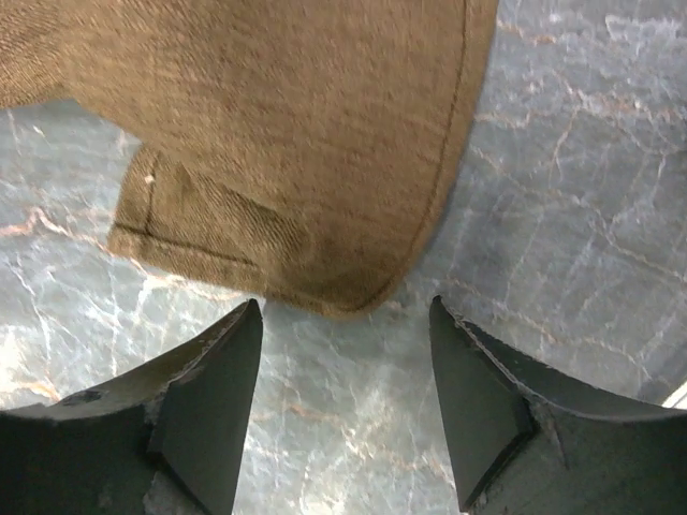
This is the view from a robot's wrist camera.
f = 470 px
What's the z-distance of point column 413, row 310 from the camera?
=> The depth is 15.3 cm.
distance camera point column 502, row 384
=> The depth is 8.2 cm.
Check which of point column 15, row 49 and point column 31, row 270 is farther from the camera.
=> Point column 31, row 270 lies farther out.
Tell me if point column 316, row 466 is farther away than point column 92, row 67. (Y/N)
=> Y
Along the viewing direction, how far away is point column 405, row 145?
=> It's 13.9 cm away.
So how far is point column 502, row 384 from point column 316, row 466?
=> Looks like 10.8 cm.
